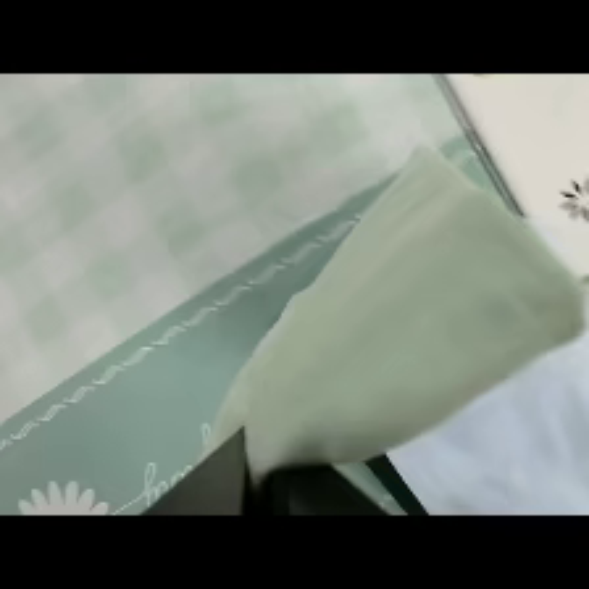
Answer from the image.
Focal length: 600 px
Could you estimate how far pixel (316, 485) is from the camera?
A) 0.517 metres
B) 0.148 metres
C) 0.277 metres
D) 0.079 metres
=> B
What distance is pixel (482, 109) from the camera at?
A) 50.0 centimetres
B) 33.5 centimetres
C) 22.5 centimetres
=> A
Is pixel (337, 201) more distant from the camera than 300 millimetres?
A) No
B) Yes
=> B
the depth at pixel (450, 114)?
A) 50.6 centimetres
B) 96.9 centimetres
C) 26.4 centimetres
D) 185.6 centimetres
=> A
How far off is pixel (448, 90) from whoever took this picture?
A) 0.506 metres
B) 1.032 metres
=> A
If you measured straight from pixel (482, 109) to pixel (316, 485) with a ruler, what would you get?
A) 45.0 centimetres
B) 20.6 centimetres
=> A
